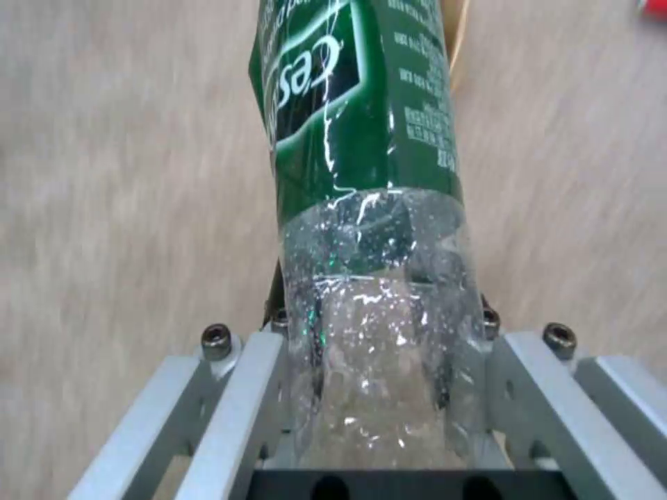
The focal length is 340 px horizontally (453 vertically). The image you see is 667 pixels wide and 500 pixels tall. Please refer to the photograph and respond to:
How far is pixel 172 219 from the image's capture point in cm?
19.5

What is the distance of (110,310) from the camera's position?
0.173m

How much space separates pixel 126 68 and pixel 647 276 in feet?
1.175

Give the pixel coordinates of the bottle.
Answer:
(361,173)

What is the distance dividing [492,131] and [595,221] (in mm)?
79

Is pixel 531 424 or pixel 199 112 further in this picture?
pixel 199 112

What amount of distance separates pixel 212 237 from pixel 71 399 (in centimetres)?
8.7

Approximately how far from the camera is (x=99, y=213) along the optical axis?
19.3 centimetres

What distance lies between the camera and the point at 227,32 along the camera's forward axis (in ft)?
0.849

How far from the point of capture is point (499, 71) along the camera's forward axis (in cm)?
26.8

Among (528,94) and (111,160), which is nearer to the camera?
(111,160)

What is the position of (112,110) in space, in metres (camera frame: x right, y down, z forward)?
(-0.146, -0.069, 0.222)

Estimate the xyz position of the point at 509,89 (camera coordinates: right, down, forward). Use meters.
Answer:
(0.136, -0.094, 0.261)

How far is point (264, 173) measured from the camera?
21.2 centimetres

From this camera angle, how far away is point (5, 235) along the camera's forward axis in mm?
184

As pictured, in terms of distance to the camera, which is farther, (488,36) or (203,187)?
(488,36)

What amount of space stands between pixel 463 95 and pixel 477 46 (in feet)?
0.162

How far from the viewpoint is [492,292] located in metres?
0.194
